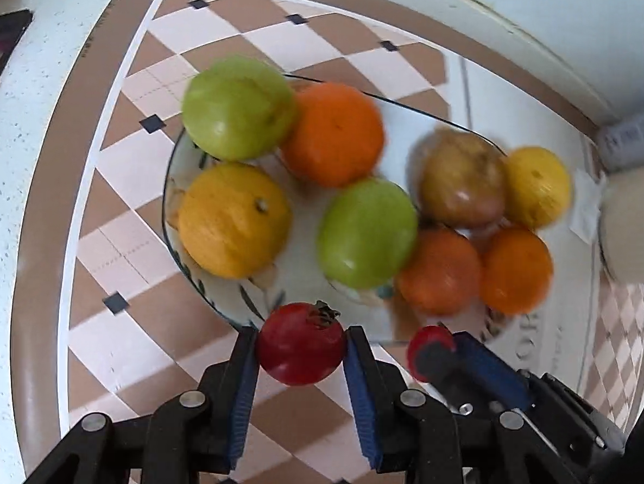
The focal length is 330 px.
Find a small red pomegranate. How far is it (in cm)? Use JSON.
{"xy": [300, 351], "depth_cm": 10.6}
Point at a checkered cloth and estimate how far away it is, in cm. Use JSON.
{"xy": [122, 292], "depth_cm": 18.6}
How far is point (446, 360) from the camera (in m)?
0.136
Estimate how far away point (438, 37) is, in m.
0.260
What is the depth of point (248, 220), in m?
0.143
